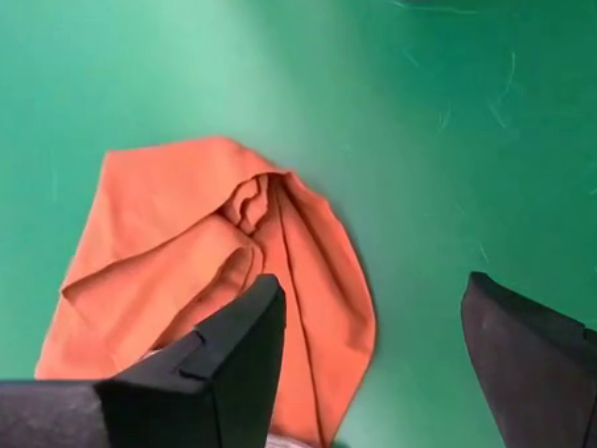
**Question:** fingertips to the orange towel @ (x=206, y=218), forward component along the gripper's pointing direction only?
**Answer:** 0.138 metres ahead.

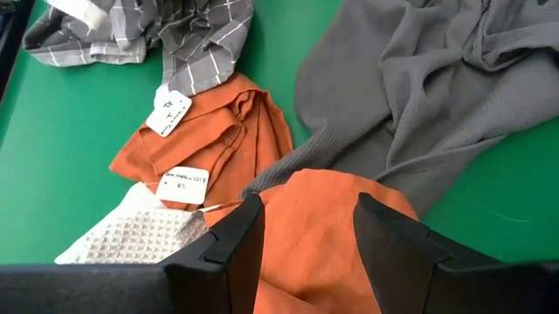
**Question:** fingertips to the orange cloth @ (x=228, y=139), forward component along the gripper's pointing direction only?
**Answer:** 0.188 metres ahead.

